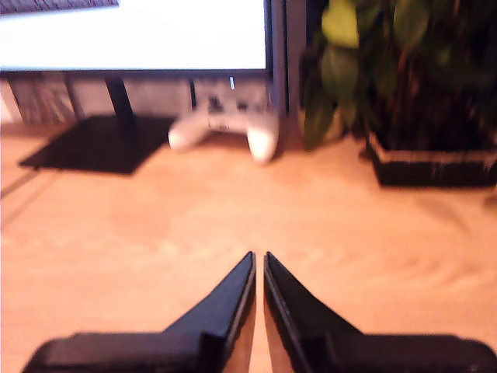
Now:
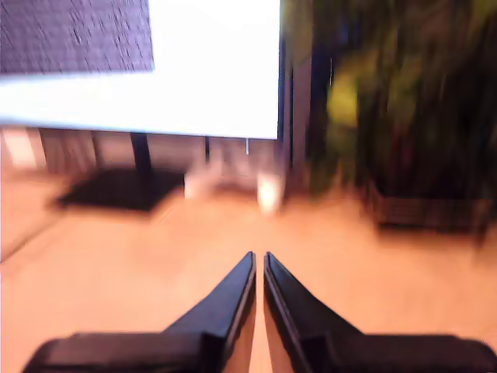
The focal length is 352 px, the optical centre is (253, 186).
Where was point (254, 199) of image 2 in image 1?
[245, 145]
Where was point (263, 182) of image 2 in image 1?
[254, 126]
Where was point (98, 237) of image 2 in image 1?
[76, 196]
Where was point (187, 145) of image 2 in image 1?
[170, 87]
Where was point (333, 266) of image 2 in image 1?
[331, 218]
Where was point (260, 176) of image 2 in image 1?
[250, 119]
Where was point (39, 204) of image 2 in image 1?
[14, 162]
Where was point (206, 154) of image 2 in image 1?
[191, 96]
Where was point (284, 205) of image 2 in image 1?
[278, 151]
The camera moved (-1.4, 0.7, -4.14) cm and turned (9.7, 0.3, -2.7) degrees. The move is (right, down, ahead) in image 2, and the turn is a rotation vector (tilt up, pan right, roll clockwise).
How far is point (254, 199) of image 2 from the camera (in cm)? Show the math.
Same point in image 1: (245, 145)
Lens distortion: small
Without the rotation = (245, 145) rotated by (-9.7, -0.3, 2.7) degrees = (244, 204)
Shift in x = 244 − 254 = -10 px
Pixels from centre = 244 − 253 = -9 px
Depth = (focal length × move right − pixels from centre × move ahead) / shift = (352 × (-1.4) − (-9) × (-4.14)) / (-10) = (-492.8 − 37.26) / (-10) = -530.06 / (-10) = 53.0 cm
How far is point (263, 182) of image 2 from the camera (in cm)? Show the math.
Same point in image 1: (254, 126)
Lens distortion: small
Without the rotation = (254, 126) rotated by (-9.7, -0.3, 2.7) degrees = (254, 186)
Shift in x = 254 − 263 = -9 px, too small to triangulate
Depth by eye ≈ 48.8 cm
